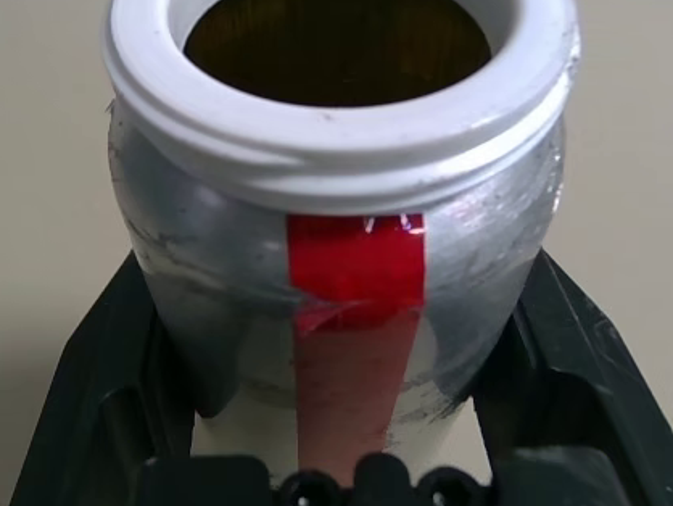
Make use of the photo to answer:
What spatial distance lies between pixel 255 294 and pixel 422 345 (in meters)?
0.021

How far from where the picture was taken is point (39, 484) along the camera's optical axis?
6.7cm

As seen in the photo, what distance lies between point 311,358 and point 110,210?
0.148m

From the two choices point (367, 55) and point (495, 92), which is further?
point (367, 55)

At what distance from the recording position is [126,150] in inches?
2.61

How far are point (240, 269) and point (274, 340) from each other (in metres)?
0.011

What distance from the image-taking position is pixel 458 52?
8.1 cm

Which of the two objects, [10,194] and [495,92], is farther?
[10,194]

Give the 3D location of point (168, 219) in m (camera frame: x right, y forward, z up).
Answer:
(-0.017, 0.064, 0.003)

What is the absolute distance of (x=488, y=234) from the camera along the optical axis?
0.212ft

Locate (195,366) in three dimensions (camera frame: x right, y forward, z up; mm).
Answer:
(-19, 85, -15)

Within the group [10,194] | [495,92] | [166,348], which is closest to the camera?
[495,92]

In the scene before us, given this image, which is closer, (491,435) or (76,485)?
(76,485)

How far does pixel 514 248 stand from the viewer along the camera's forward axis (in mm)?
69

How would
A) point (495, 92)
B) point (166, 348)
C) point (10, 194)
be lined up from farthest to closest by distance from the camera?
point (10, 194), point (166, 348), point (495, 92)

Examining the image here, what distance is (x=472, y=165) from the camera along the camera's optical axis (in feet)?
0.190

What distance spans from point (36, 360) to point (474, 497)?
0.145m

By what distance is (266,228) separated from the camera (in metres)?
0.061

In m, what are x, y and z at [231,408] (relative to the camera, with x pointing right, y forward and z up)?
(-0.015, 0.089, -0.022)

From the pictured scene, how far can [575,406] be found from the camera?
0.081 metres

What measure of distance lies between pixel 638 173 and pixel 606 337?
6.30 inches

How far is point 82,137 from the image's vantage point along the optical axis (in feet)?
0.703
